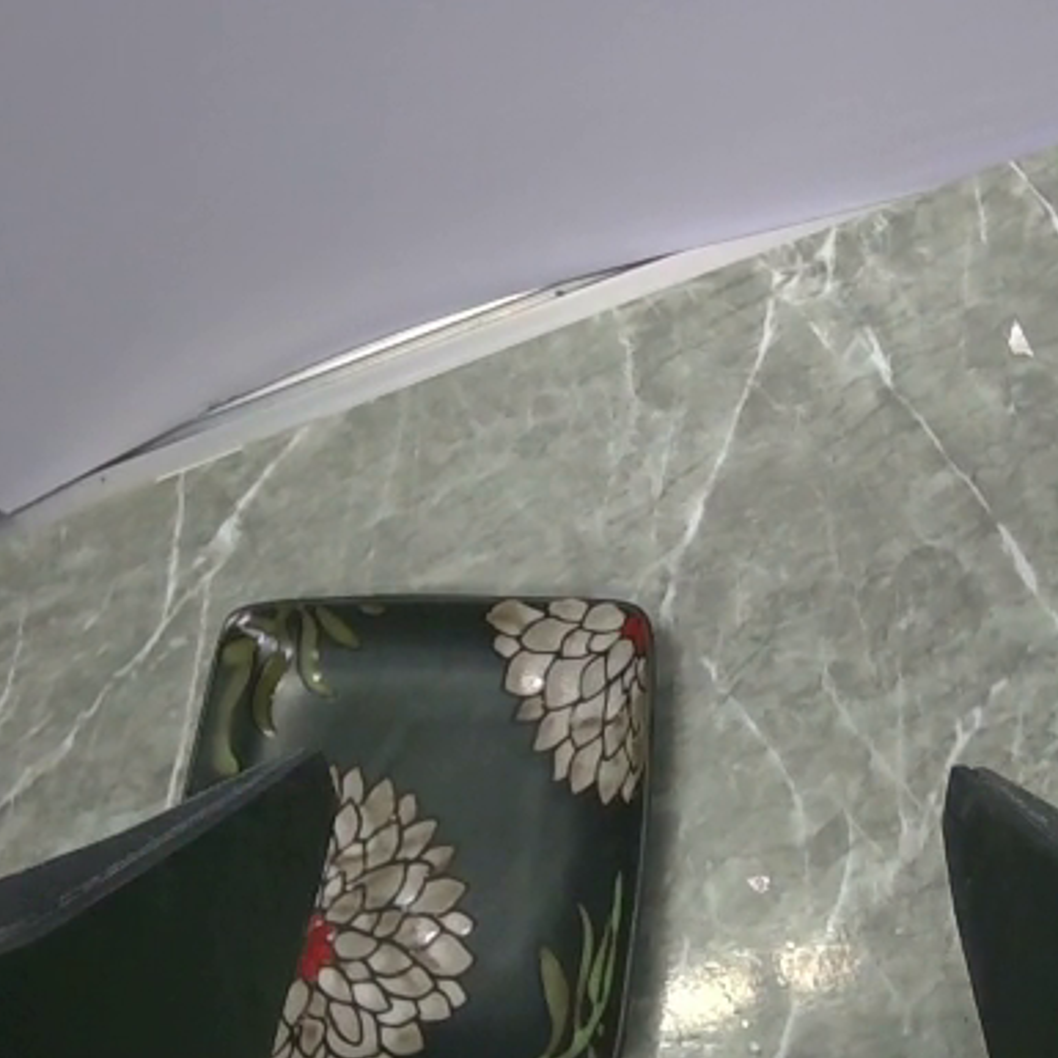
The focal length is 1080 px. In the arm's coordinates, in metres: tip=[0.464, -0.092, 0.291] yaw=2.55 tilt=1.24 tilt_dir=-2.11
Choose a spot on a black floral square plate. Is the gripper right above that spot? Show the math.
Black floral square plate: at (482, 726)
Spot straight below the gripper: (793, 960)
Error right in the picture ≈ -0.123 m
Error up in the picture ≈ 0.092 m
Picture right, in the arm's axes = (cos(yaw), sin(yaw)) = (cos(2.55), sin(2.55)) = (-0.830, 0.558)
Picture up, in the arm's axes = (-sin(yaw), cos(yaw)) = (-0.558, -0.830)
Move = error right × picture right + error up × picture up = -0.123 × (-0.830, 0.558) + 0.092 × (-0.558, -0.830) = (0.051, -0.145) m
New position = tip + move = (0.464, -0.092) + (0.051, -0.145) = (0.515, -0.237) m
Distance to move = √(0.051² + (-0.145)²) = 0.154 m
Lined up (within 0.02 m)? 0.154 ≥ 0.02, so no
